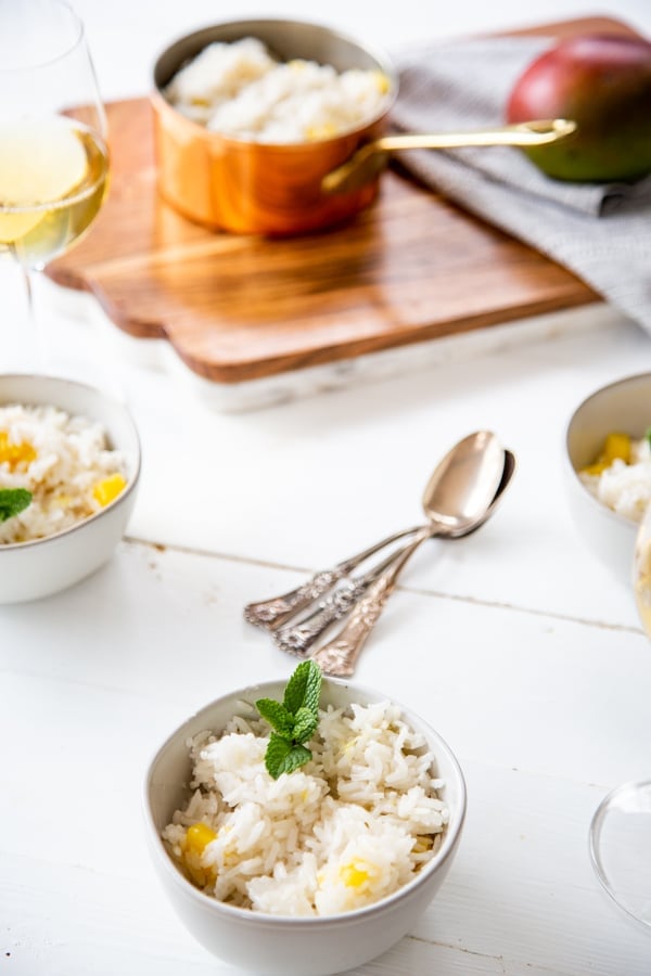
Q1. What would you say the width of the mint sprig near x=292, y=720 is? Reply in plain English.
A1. Around 0.9 inches, I'd say.

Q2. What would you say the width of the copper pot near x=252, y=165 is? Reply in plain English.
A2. Around 5.2 inches, I'd say.

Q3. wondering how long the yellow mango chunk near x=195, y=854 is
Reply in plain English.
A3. 0.9 inches or so.

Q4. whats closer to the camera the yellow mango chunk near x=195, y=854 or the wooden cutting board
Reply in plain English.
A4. The nearer one is the yellow mango chunk.

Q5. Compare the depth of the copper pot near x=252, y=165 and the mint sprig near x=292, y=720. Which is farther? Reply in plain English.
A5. The copper pot, I'd say.

